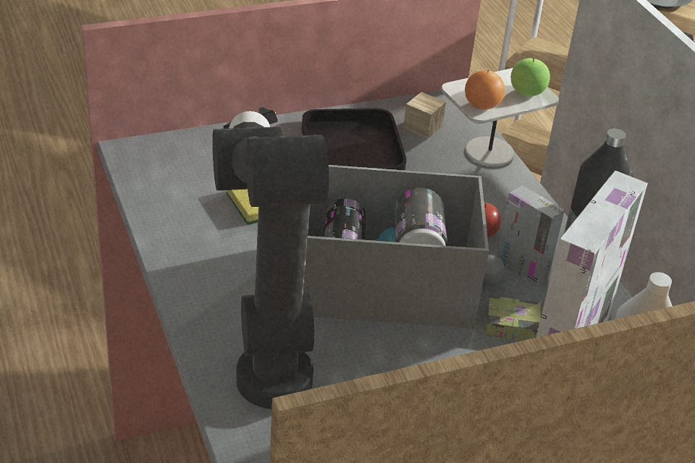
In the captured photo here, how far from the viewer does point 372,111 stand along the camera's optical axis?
2423 millimetres

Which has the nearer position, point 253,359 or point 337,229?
point 253,359

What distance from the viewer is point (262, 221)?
1601 millimetres

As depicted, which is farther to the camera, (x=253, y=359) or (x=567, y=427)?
(x=253, y=359)

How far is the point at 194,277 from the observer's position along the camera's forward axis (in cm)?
202.5

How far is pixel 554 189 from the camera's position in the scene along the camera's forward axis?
9.211 feet

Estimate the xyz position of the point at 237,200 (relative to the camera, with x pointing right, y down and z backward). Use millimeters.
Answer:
(-201, -58, -2163)

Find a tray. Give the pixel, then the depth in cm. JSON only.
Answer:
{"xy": [357, 137], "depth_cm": 238.3}

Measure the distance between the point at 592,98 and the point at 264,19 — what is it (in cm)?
76.7

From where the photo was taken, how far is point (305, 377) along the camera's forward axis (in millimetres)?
1814

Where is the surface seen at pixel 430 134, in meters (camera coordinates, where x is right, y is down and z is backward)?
(0.169, -0.197, -2.404)

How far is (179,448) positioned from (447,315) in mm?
1138

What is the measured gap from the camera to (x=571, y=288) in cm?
171.2

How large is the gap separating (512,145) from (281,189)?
6.567 feet

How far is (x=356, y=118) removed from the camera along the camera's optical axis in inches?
95.62

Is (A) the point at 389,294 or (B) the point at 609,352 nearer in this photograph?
(B) the point at 609,352

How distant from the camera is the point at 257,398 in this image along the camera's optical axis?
179.2cm

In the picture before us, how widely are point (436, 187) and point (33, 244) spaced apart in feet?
5.69
